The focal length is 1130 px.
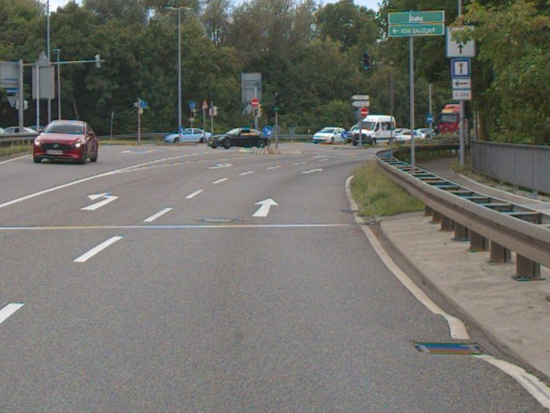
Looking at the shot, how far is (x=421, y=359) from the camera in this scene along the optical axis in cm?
777

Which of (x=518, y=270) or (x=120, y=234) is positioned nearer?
(x=518, y=270)

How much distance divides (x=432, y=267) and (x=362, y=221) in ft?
22.1

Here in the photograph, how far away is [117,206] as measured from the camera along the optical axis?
20.5 m

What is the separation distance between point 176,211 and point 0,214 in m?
3.37

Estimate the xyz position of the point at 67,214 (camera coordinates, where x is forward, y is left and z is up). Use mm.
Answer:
(18493, 3403, -130)

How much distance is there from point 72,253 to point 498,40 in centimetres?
2100

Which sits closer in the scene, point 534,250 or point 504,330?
point 504,330

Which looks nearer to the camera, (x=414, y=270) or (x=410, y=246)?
(x=414, y=270)

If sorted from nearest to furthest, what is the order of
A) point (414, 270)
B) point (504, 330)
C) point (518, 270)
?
point (504, 330), point (518, 270), point (414, 270)

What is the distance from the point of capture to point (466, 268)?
12050mm

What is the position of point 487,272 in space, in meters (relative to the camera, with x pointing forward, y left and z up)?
(11.66, -2.12, -0.62)

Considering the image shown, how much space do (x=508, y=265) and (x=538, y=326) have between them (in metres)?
3.34

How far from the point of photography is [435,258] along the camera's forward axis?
13.2m

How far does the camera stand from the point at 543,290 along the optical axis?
1028cm

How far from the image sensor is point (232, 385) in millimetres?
6790

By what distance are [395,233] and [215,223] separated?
3054 millimetres

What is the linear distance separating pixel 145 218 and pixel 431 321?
9.76 meters

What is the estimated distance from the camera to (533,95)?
31.9 meters

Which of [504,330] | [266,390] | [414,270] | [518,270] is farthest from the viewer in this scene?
[414,270]

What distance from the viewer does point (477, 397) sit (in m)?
6.77

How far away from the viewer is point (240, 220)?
18.4 meters

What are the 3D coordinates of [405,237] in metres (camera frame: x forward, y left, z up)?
(15.74, -1.77, -0.40)
